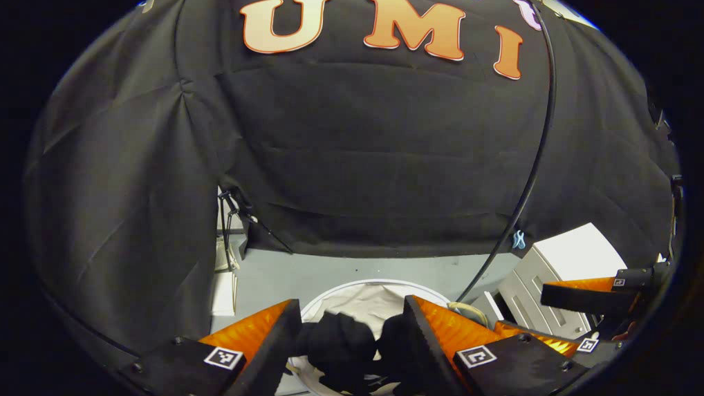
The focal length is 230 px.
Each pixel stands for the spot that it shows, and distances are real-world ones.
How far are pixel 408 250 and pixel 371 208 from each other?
386 millimetres

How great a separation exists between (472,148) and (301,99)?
0.630 metres

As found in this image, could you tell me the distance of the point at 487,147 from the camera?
71.0 cm

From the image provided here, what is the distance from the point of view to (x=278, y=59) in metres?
0.535

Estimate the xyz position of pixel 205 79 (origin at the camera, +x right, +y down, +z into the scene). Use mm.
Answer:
(-513, -485, 544)

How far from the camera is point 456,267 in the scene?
1066 millimetres

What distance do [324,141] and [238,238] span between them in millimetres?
725

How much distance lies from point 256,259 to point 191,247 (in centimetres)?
43.3

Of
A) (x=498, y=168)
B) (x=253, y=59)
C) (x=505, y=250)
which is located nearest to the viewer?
(x=253, y=59)

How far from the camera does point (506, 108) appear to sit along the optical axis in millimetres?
593

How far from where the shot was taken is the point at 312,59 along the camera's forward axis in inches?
21.33

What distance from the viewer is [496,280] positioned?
94.4 cm

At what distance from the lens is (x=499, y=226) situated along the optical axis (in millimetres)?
906

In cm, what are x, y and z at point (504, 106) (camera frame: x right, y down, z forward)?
(54.7, -38.0, 59.0)

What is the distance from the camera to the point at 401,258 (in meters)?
1.121

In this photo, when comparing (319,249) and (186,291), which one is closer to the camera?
(186,291)

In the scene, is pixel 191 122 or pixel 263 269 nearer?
pixel 191 122
